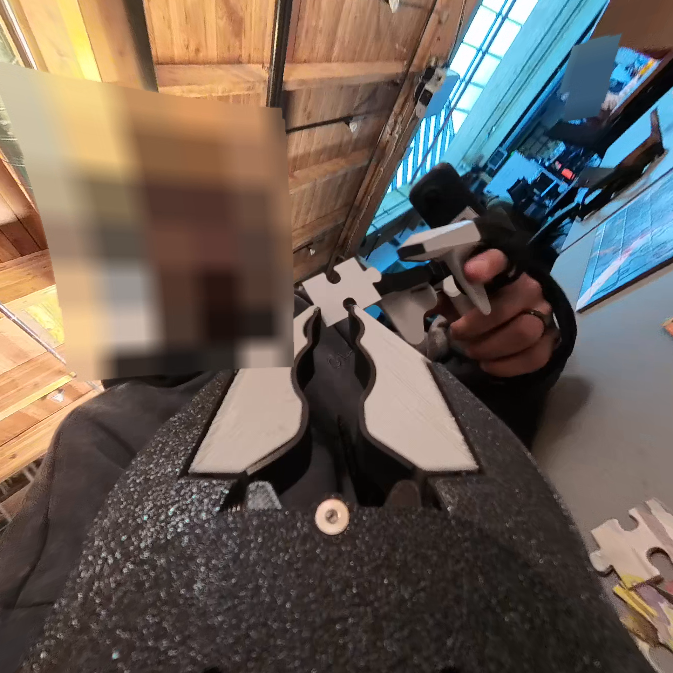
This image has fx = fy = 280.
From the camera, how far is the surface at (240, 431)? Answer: Looks like 0.072 metres.
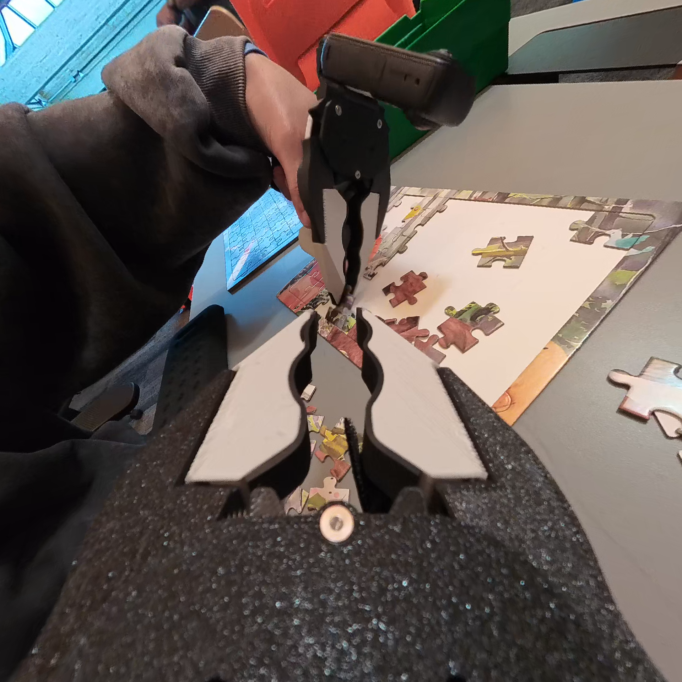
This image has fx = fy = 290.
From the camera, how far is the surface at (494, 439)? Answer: Looks like 0.071 metres.
